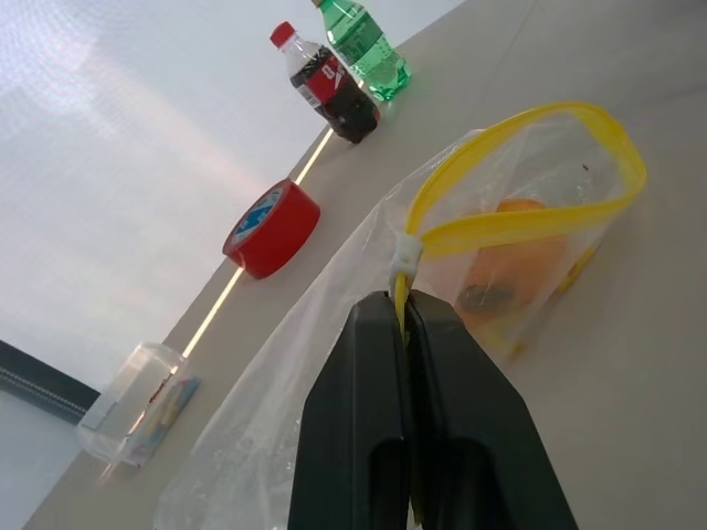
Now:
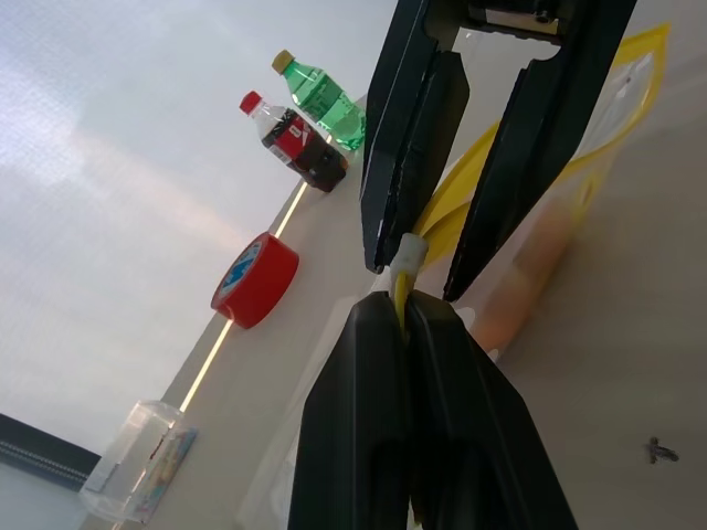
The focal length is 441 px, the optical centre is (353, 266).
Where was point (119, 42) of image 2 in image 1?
out of view
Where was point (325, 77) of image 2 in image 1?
[365, 15]
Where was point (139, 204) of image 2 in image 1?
[152, 139]
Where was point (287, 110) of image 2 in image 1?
[322, 48]
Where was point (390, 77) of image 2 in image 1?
moved
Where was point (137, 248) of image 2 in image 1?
[147, 185]
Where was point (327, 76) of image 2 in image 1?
[368, 14]
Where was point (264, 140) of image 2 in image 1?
[293, 79]
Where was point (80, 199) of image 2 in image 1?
[90, 126]
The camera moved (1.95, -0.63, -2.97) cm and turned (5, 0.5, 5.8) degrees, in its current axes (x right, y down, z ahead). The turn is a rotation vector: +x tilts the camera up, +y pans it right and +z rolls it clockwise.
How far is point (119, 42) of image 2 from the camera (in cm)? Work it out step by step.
Match in image 1: out of view, so can't triangulate
Depth ≈ 77.9 cm
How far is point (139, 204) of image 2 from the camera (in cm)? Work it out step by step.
Match in image 1: (152, 139)
Lens distortion: small
Without the rotation = (152, 139) rotated by (-5, -0.5, -5.8) degrees = (141, 200)
Shift in y = 200 − 204 = -4 px, too small to triangulate
Depth ≈ 80.4 cm
